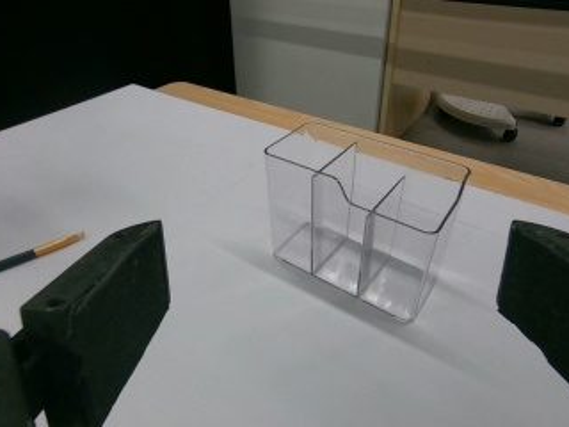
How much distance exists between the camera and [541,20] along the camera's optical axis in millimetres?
1107

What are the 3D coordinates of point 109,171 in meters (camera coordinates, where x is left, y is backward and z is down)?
(0.201, -0.450, -0.048)

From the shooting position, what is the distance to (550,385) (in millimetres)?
229

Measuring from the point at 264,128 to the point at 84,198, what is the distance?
0.782 ft

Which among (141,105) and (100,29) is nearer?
(141,105)

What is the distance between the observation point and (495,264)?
31.2 centimetres

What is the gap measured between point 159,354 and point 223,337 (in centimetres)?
4.3

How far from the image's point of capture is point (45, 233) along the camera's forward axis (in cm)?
36.5

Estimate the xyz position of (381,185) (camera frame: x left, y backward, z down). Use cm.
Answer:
(-7.3, -29.0, -2.1)

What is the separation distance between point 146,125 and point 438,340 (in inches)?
18.24

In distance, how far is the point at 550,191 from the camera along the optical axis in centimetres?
42.2

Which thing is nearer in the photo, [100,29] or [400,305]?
[400,305]

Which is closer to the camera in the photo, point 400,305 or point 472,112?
point 400,305

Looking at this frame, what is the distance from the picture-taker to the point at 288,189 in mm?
272

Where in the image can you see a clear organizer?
(365,226)

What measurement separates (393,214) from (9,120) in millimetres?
1392

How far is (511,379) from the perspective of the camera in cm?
23.3

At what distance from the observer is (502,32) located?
1.181 meters
